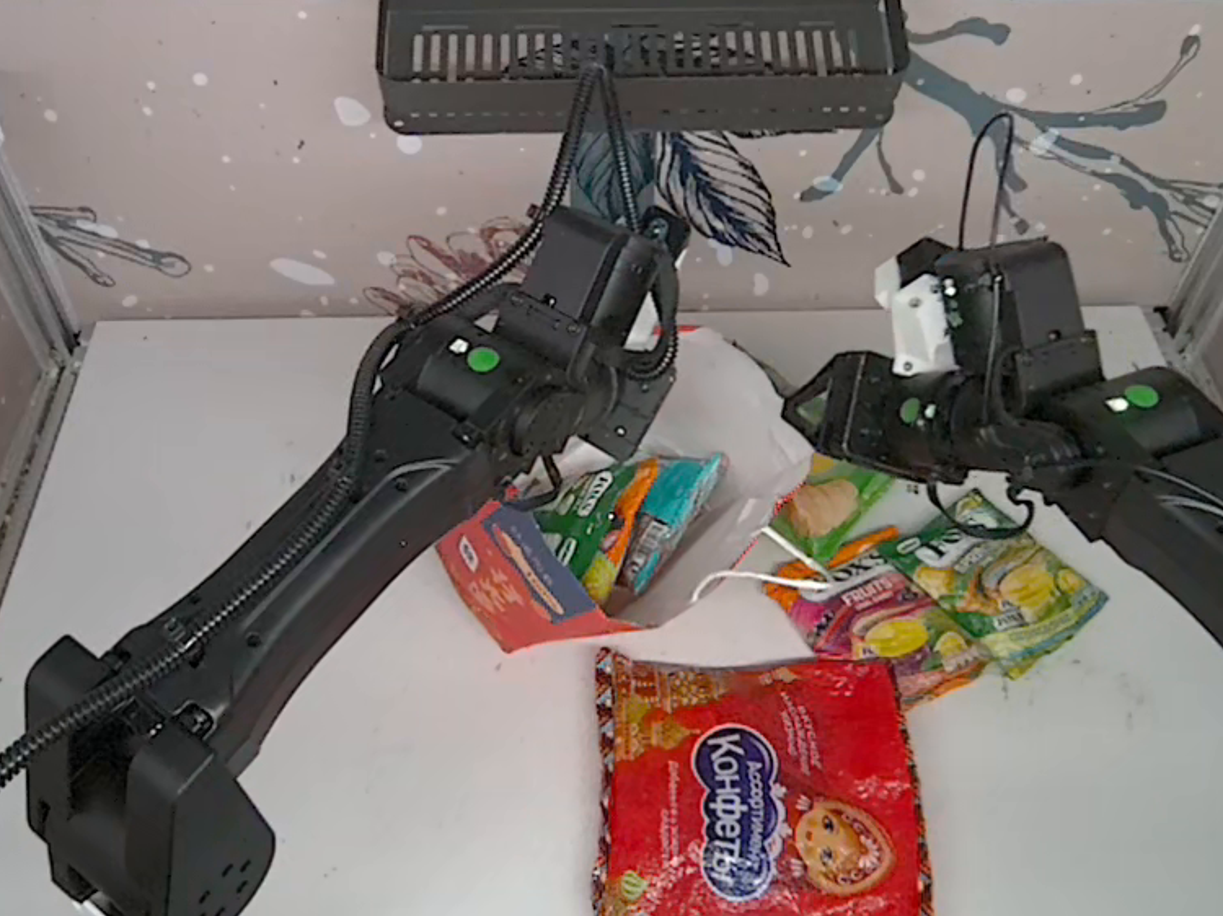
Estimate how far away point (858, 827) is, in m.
0.85
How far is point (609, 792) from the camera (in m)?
0.88
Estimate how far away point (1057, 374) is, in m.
0.62
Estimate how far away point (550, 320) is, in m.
0.61
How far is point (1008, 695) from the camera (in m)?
0.96
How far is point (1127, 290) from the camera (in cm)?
123.0
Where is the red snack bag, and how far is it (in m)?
(770, 792), 0.853 m
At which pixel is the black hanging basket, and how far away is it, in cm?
(450, 54), 95.4 cm
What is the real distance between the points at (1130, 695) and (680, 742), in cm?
38.7
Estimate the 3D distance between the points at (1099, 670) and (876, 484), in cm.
23.6
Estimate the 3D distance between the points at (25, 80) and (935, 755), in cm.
96.8
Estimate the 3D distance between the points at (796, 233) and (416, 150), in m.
0.39
